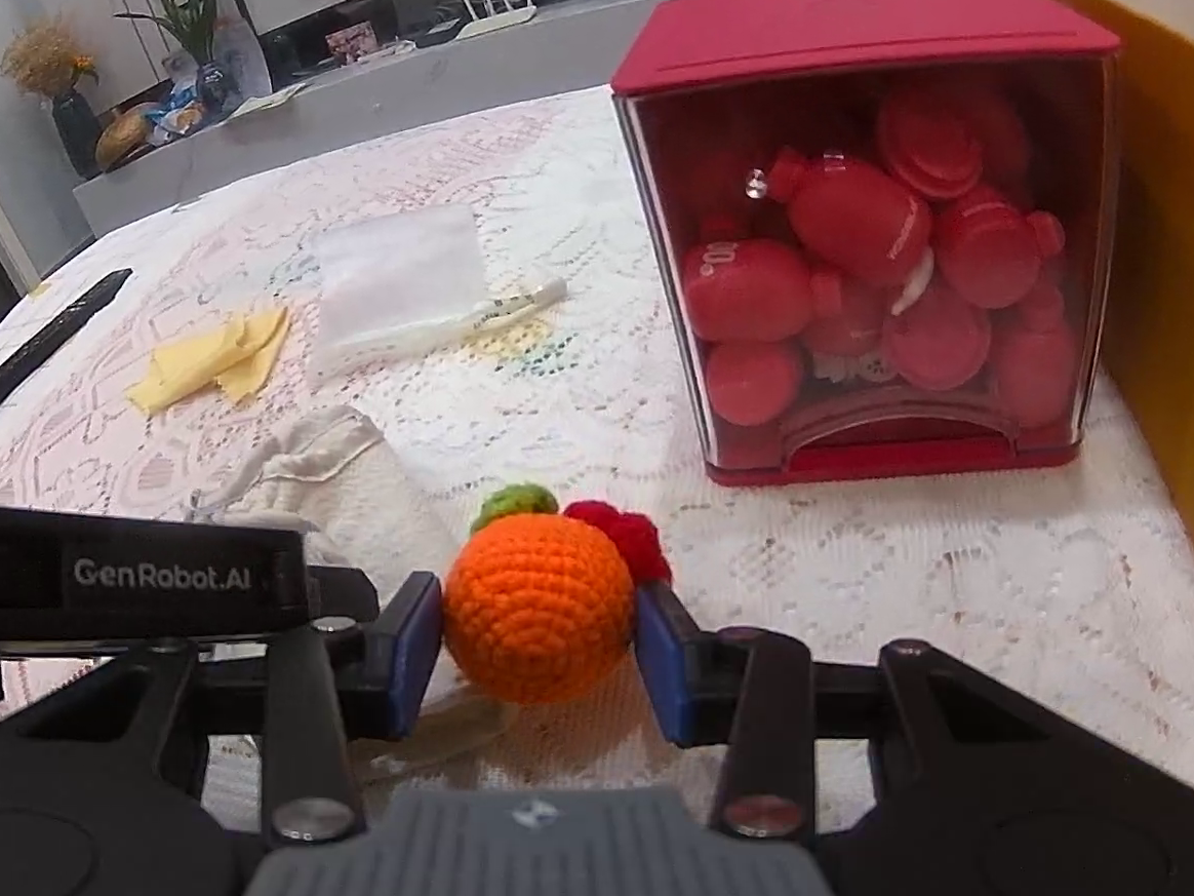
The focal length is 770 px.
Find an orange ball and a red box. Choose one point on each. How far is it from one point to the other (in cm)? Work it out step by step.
Orange ball: pixel (539, 594), depth ≈ 12.1 cm
Red box: pixel (874, 168), depth ≈ 15.2 cm
Offset in the image plane ≈ 11.1 cm
Depth offset = 15.2 − 12.1 = 3.1 cm
Distance = √(offset in the image plane² + depth offset²) = √(11.1² + 3.1²) = 11.5 cm
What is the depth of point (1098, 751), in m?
0.057
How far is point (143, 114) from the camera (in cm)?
206.2
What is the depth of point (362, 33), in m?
1.930
